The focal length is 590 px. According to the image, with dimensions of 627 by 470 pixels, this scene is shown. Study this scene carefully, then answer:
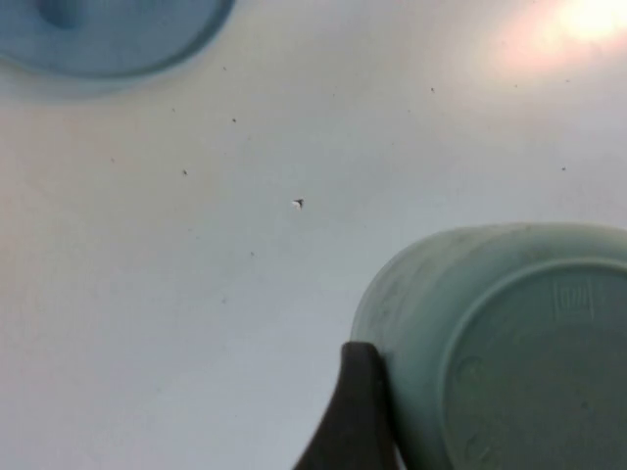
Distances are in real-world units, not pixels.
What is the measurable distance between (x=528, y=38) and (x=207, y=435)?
41.1 cm

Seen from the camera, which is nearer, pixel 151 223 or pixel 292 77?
pixel 151 223

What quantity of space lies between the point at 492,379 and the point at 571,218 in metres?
0.452

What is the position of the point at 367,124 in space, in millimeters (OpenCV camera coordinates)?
(41, -84, 421)

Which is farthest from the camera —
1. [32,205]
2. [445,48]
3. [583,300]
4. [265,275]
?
[445,48]

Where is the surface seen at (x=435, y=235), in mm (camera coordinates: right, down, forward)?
(90, -5, 424)

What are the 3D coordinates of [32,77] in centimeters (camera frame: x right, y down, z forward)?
(-15.2, -9.1, 32.9)

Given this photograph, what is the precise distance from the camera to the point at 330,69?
1.360 ft

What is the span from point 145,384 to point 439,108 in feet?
0.952

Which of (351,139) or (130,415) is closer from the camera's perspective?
(130,415)

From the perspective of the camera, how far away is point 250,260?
367mm

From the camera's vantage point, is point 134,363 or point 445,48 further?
point 445,48

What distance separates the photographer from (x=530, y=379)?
9.2cm

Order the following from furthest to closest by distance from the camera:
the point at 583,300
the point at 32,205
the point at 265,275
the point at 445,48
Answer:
the point at 445,48
the point at 265,275
the point at 32,205
the point at 583,300

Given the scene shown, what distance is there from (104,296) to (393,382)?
0.851 ft

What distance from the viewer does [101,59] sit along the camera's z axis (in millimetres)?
343

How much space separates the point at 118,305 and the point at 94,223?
0.048m

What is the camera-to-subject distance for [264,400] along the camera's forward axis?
0.358 m

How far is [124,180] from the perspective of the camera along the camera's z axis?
34.1cm

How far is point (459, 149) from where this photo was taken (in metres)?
0.456

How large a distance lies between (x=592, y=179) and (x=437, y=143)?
16.7 centimetres

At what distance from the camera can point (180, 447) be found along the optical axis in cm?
33.2

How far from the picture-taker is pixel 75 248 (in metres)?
0.324
